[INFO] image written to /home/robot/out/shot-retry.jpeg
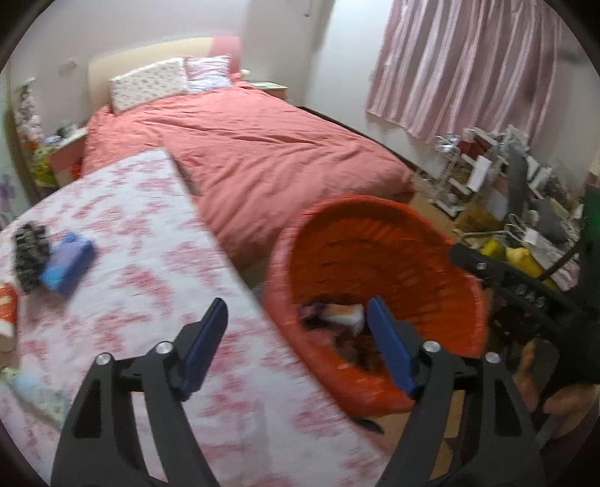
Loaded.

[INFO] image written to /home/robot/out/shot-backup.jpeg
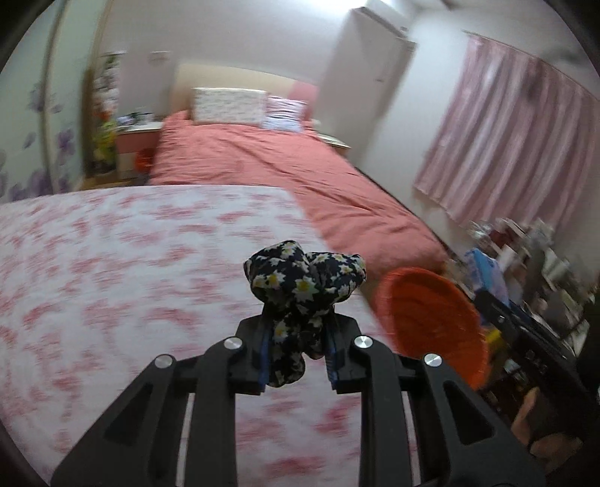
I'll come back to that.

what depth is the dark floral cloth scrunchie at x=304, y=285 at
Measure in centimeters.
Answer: 9.3cm
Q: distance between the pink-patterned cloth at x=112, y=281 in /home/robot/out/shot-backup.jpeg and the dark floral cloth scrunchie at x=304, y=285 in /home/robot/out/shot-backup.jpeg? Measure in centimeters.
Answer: 25.6cm
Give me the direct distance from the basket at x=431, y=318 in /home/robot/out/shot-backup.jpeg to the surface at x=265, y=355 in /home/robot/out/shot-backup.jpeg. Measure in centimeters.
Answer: 50.5cm
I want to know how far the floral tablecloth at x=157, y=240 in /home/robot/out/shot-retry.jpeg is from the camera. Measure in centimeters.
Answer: 20.3cm
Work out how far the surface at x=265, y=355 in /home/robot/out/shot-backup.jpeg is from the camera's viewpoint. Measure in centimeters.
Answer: 7.5cm
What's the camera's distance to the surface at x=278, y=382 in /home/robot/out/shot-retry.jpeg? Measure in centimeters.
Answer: 14.0cm
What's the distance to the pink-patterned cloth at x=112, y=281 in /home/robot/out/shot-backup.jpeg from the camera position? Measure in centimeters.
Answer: 20.9cm
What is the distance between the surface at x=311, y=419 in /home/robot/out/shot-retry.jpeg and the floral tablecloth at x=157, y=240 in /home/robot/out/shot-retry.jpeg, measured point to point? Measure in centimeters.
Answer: 21.1cm
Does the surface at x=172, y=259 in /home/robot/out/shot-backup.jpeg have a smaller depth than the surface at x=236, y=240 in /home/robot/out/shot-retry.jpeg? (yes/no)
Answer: Yes
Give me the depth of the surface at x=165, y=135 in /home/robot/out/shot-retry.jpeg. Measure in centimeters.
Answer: 92.0cm
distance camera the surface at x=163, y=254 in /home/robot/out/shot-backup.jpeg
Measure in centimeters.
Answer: 26.8cm
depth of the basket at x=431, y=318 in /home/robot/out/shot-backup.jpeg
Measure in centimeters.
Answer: 44.7cm
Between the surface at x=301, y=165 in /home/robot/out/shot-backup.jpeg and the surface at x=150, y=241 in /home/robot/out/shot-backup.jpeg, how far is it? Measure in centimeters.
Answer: 129.1cm
